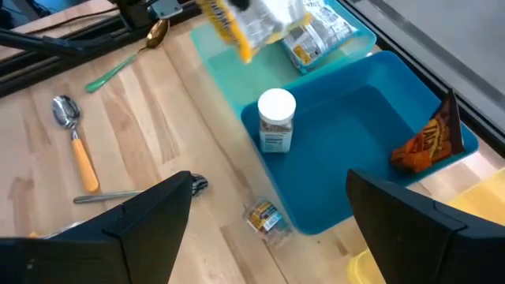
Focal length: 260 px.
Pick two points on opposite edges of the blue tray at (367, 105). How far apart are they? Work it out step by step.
True span ≈ 25.0 cm
Edges: (270, 176), (431, 92)
Span in the image = √((431 − 270)² + (176 − 92)²) = 182 px
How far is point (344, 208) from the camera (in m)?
0.352
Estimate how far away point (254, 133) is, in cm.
37.2
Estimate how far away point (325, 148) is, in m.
0.393
